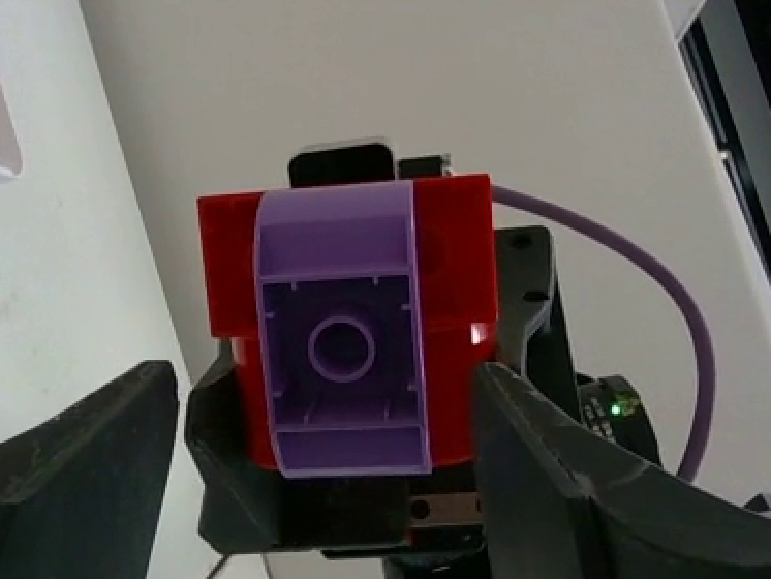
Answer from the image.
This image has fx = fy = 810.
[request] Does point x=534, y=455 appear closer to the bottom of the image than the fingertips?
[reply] yes
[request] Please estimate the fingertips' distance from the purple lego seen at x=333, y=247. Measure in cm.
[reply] 2.7
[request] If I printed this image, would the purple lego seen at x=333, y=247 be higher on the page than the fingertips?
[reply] yes
